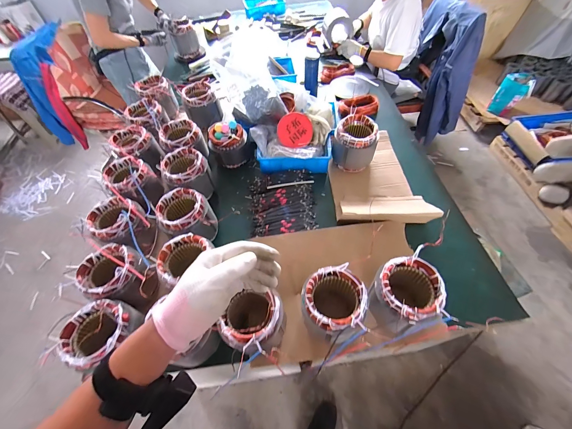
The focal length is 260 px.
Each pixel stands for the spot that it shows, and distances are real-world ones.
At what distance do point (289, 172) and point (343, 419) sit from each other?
1200 millimetres

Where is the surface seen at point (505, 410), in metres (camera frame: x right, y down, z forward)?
(1.104, 0.984, 1.318)

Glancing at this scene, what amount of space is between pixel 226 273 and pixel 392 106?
1390 mm

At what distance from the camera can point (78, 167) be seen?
2.306 metres

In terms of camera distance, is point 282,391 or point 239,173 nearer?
point 239,173

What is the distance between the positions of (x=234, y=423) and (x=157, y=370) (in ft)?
4.154

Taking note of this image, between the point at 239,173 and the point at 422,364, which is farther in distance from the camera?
the point at 422,364

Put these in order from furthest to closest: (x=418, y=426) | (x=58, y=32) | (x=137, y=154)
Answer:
(x=58, y=32)
(x=418, y=426)
(x=137, y=154)

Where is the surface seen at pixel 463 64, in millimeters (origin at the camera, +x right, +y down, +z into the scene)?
(1126, -950, 1664)

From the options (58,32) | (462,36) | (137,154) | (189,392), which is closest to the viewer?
(189,392)

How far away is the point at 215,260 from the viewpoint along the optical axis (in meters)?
0.316

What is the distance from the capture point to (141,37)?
144.2 centimetres

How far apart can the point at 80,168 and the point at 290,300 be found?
244.8cm

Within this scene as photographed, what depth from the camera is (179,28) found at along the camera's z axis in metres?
1.612

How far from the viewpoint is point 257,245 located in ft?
1.085

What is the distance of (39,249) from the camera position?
6.875 feet

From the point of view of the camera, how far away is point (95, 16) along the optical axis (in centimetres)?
130.3

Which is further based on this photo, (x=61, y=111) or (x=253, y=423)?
(x=61, y=111)

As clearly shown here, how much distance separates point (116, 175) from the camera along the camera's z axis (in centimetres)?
96.0

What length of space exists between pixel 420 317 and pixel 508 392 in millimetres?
1354

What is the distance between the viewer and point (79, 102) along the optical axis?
73.28 inches

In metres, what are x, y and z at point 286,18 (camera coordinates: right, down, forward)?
(0.007, -1.509, 2.024)

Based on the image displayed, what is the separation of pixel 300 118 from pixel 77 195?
2.166m
